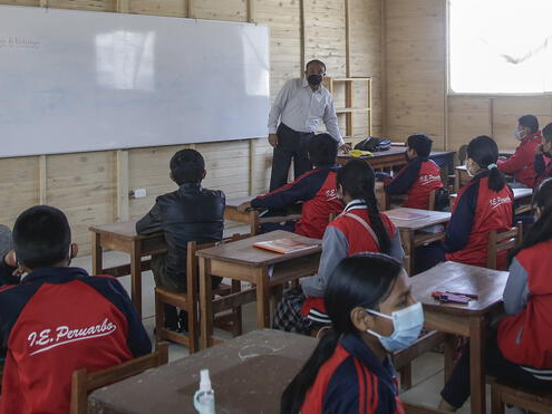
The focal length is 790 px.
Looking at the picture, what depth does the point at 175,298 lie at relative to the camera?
4.22 meters

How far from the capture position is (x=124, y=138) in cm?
704

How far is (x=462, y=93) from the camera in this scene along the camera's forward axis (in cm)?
941

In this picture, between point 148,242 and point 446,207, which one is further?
point 446,207

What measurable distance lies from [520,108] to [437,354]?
5.43 meters

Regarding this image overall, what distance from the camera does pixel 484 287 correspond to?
3074mm

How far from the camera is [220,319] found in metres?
4.69

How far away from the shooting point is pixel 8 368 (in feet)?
7.34

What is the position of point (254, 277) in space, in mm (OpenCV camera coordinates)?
(-98, 325, 3642)

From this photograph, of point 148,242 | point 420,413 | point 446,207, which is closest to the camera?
point 420,413

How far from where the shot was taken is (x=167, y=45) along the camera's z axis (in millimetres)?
7310

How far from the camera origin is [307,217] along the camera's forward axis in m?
4.85

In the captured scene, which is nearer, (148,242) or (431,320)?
(431,320)

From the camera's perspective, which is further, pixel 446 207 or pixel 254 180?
pixel 254 180

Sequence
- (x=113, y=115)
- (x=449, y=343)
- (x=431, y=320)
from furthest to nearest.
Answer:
(x=113, y=115), (x=449, y=343), (x=431, y=320)

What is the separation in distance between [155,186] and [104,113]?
94cm

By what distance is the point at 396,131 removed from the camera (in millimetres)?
10035

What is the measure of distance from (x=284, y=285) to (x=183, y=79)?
283 cm

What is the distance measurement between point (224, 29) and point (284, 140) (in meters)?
1.28

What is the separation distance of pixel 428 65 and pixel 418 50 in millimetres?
226

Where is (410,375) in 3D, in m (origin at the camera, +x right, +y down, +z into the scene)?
(0.65, 0.81, 3.79)

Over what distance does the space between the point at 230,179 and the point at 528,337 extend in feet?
18.5

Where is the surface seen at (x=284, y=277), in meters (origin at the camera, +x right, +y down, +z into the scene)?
(0.04, 0.34, 3.79)
